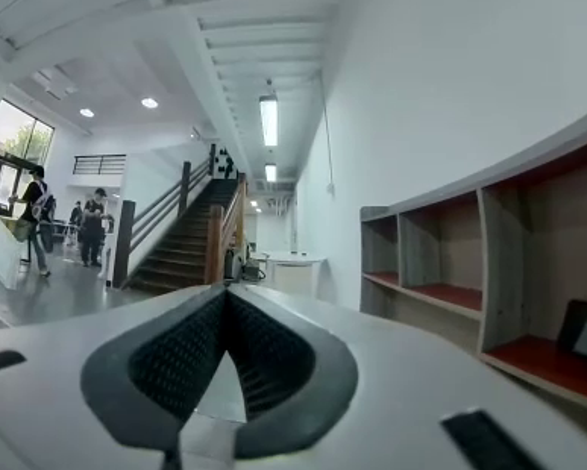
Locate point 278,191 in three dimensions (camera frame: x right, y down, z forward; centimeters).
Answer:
(-34.1, -101.6, 543.1)

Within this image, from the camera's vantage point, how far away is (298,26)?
55.10 inches

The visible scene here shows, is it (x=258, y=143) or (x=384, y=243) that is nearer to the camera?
(x=384, y=243)

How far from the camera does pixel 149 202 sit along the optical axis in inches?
133.42

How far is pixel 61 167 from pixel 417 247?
26.541 feet

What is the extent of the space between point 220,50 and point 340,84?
3.846ft

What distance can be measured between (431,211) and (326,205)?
5.355ft

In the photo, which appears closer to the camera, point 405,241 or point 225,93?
point 405,241

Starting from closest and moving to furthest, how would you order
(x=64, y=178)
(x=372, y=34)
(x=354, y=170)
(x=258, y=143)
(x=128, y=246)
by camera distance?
(x=372, y=34), (x=354, y=170), (x=128, y=246), (x=258, y=143), (x=64, y=178)

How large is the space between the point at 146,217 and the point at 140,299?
1.517m

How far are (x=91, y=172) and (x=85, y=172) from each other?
221mm

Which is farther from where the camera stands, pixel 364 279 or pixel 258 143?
pixel 258 143

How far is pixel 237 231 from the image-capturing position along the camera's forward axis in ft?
15.281

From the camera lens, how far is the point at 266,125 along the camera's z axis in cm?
241.8

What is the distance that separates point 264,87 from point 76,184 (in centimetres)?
626.8

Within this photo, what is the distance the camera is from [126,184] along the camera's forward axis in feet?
8.828

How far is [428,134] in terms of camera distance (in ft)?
2.168

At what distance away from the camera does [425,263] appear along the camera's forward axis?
67.3cm

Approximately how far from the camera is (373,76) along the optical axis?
37.31 inches

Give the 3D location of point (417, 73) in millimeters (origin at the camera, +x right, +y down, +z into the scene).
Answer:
(446, -492, 627)

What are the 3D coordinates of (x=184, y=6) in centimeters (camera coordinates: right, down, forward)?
(-63.9, -147.4, 89.9)

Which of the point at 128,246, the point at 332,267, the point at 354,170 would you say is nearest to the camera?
the point at 354,170

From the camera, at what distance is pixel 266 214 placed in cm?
589.4
